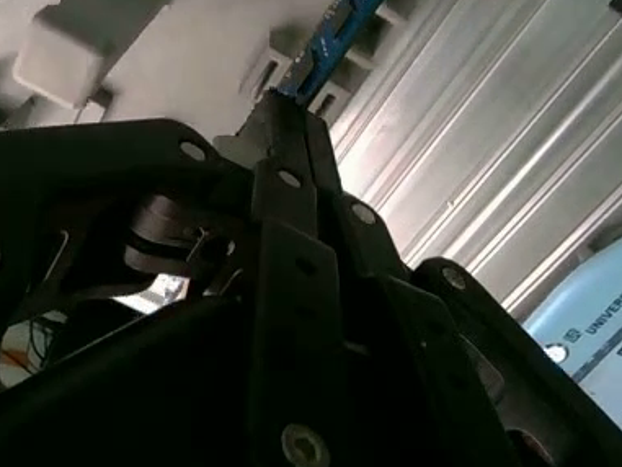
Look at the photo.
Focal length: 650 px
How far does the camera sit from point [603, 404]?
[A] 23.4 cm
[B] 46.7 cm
B
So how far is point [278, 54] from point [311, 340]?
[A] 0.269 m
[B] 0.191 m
A
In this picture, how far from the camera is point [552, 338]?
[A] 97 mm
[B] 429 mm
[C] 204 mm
B
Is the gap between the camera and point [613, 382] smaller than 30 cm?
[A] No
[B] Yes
A
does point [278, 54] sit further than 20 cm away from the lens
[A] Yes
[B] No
A
